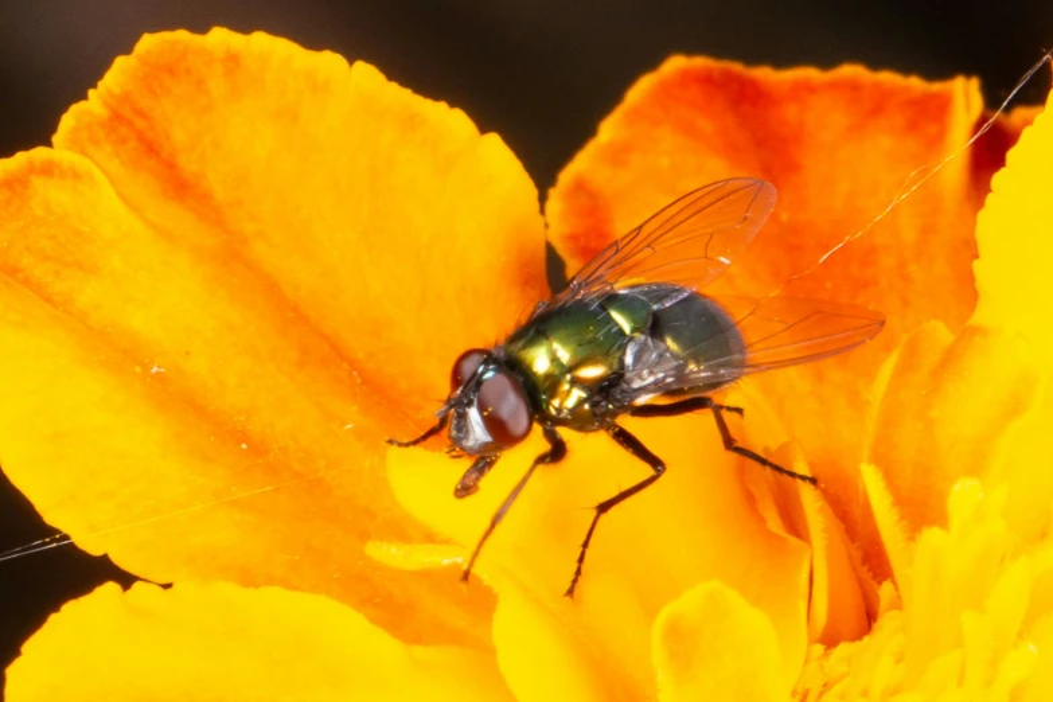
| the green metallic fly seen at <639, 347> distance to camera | 2.0 inches |
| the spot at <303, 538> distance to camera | 1.9 inches |
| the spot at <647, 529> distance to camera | 1.8 inches |
